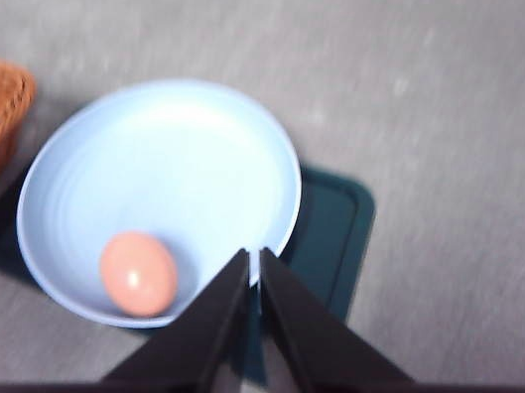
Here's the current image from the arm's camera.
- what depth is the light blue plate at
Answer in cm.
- Estimated at 36.4cm.
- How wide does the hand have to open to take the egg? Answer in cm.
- It's about 4.6cm across.
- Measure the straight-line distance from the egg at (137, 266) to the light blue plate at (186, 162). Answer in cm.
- Roughly 11.4cm.
